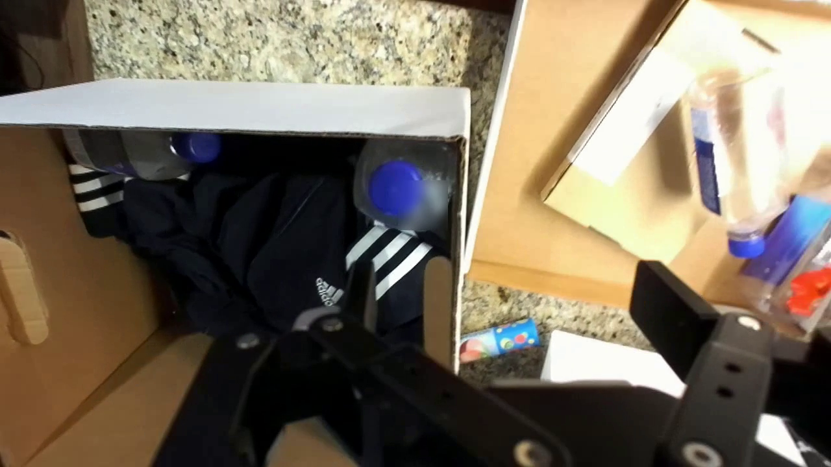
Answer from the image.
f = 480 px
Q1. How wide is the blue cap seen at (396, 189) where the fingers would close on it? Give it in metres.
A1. 0.03 metres wide.

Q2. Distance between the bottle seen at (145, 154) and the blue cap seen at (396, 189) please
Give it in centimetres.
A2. roughly 24 centimetres

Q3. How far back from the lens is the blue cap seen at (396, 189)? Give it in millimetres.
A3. The blue cap seen at (396, 189) sits about 257 millimetres away.

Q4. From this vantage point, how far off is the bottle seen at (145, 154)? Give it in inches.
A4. 15 inches, roughly.

